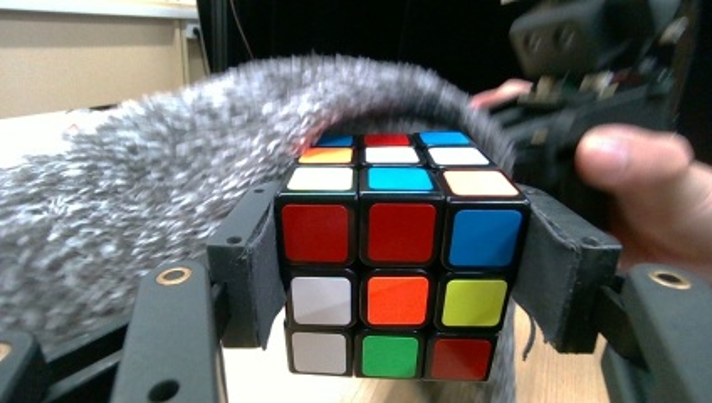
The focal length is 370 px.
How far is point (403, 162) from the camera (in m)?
0.097
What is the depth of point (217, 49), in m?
1.400
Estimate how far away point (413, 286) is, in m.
0.089
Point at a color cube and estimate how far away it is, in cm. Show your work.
Location: (402, 212)
Edges: (281, 256), (519, 256)
Apparent span = 519 - 281 = 238 px
Real span ≈ 5.6 cm
Depth = focal length * real span / apparent span = 370 * 5.6 / 238 = 8.7 cm
